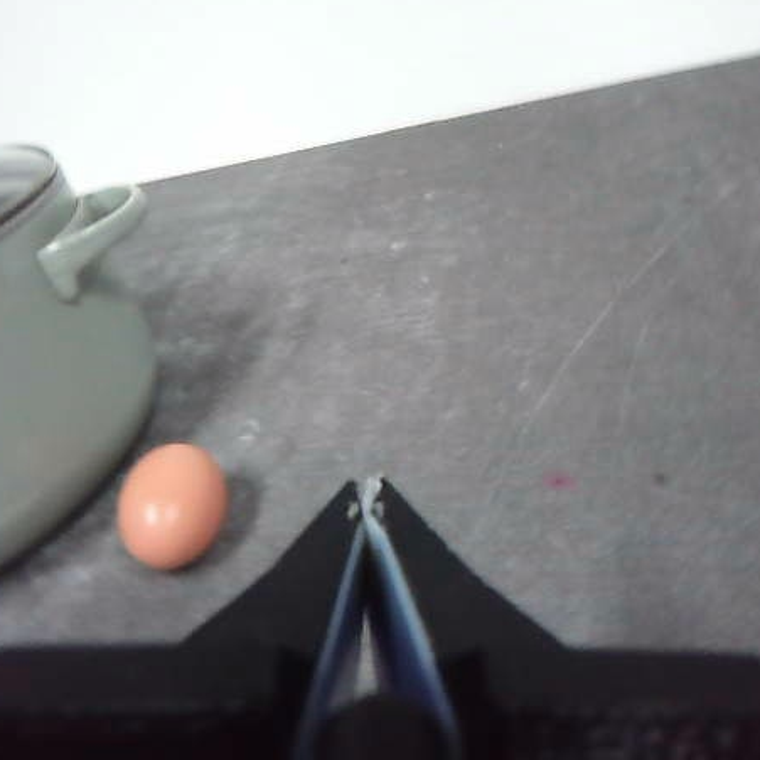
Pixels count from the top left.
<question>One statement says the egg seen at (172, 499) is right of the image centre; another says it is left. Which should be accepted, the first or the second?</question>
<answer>the second</answer>
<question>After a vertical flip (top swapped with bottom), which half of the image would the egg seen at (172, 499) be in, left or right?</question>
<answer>left</answer>
